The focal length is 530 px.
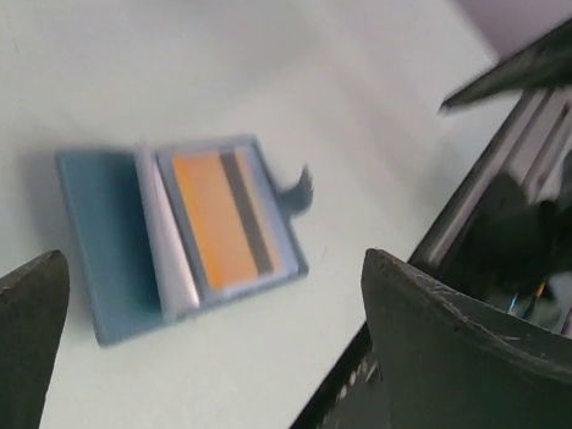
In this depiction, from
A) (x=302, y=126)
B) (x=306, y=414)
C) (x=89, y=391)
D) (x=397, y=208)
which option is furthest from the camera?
(x=397, y=208)

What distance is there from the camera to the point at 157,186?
12.05 inches

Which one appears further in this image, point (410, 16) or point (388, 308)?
point (410, 16)

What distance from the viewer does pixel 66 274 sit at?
0.140m

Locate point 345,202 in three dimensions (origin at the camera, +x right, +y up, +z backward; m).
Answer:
(0.044, 0.010, -0.415)

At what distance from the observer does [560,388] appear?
0.068m

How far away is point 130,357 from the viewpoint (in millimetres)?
280

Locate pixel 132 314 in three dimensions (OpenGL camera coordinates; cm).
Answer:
(-8.1, -5.3, -27.0)

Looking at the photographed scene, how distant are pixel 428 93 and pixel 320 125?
6.22 inches

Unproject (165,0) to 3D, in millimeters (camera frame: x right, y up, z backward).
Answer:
(-89, 159, -376)

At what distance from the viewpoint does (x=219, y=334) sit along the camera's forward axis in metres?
0.316

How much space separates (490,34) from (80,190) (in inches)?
23.71

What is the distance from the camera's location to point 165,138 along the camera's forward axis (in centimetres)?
33.8

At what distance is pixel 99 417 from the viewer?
26.1cm

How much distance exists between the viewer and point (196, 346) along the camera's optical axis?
0.306 meters

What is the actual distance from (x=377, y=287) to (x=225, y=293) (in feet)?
0.609

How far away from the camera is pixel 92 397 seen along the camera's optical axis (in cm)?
26.2

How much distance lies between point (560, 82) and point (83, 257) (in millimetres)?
235

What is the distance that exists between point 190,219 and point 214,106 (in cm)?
9.6

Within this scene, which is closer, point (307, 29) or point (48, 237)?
point (48, 237)

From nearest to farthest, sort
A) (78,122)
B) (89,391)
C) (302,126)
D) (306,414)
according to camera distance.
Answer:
(89,391) → (78,122) → (306,414) → (302,126)

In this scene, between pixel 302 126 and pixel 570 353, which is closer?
pixel 570 353

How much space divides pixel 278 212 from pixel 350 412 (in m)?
0.138
